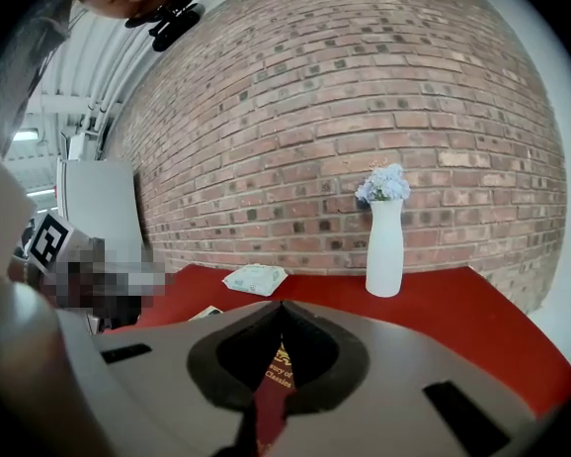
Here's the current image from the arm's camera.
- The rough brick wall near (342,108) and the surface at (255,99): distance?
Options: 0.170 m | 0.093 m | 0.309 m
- 0.309 m
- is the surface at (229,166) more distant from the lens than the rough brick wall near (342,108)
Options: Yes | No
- Yes
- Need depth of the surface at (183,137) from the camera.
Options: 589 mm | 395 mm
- 589 mm
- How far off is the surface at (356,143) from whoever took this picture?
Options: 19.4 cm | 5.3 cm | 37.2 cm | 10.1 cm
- 37.2 cm
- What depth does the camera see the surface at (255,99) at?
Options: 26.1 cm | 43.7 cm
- 43.7 cm
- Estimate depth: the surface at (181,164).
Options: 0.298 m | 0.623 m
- 0.623 m
